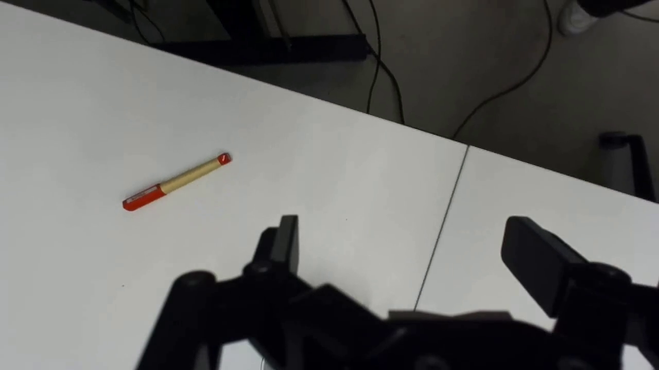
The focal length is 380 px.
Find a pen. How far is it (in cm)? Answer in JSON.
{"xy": [177, 182], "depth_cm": 43.1}
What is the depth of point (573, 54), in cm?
123.5
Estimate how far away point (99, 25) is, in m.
1.252
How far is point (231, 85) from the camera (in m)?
0.435
